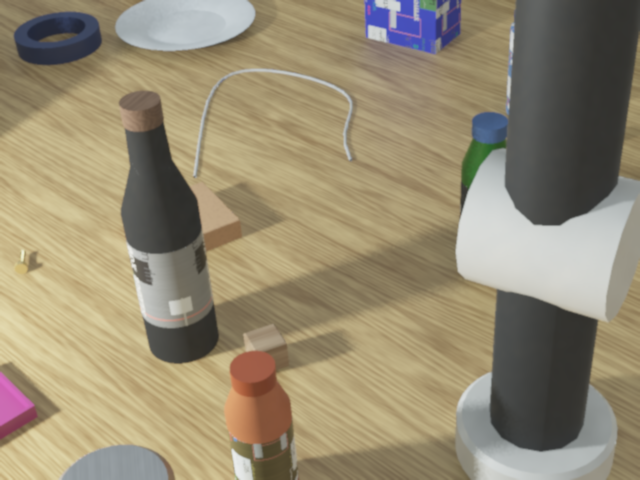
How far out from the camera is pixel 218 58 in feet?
4.23

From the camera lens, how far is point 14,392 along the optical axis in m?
0.81

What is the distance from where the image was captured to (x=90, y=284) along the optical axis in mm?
935

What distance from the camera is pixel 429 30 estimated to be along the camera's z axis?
125.0 cm

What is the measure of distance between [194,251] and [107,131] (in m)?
0.42

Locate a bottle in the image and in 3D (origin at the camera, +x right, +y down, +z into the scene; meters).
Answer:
[259,421], at (-0.039, 0.118, 0.663)

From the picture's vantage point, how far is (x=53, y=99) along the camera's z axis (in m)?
1.23

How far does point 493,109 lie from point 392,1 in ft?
0.70

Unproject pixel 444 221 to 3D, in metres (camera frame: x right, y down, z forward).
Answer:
(0.120, -0.018, 0.982)

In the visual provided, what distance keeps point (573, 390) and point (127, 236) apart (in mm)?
349

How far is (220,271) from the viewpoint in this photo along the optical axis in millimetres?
939

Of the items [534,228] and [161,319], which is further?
[161,319]

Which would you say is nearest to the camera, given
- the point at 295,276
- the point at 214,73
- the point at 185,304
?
the point at 185,304

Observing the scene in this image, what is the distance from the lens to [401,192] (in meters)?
1.03

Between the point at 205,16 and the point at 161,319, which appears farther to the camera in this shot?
the point at 205,16

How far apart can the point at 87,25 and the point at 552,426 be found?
896mm

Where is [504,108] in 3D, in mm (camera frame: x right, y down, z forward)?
(208, -148, 1148)

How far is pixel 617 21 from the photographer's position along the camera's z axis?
20.28 inches
